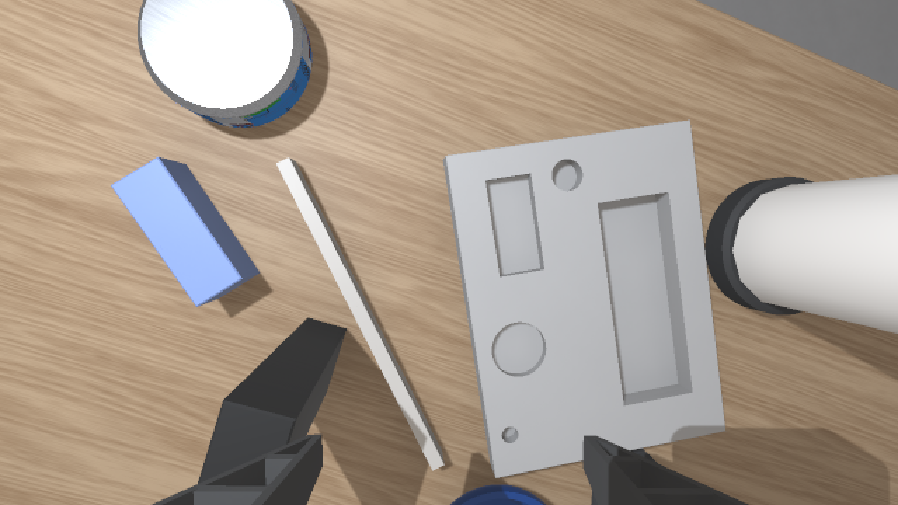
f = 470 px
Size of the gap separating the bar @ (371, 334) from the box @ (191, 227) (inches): 1.7
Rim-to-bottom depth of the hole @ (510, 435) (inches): 0.3
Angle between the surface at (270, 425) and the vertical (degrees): 90
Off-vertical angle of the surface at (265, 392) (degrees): 0
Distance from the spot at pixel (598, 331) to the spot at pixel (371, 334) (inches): 5.5
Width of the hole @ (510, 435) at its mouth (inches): 0.4
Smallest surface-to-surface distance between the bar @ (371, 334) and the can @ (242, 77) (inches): 1.0
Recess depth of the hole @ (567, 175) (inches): 0.4
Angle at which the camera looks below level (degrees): 84
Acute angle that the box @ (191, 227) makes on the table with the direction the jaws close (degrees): 58
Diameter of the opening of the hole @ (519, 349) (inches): 1.3
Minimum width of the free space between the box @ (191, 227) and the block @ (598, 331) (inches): 4.8
